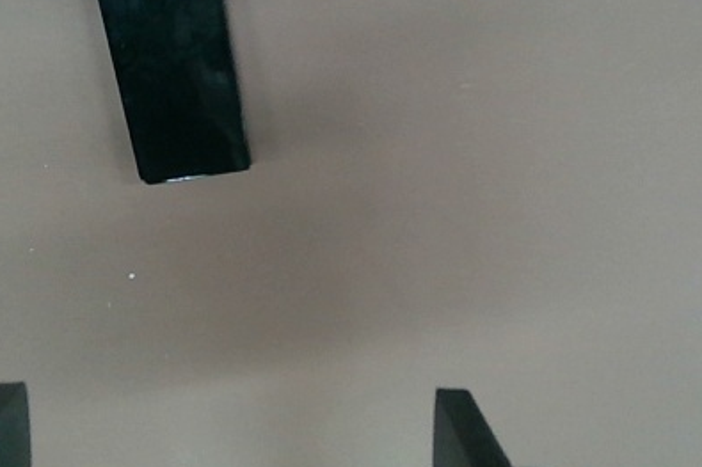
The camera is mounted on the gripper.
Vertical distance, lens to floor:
0.42 m
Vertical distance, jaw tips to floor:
0.29 m
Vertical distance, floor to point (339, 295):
0.00 m
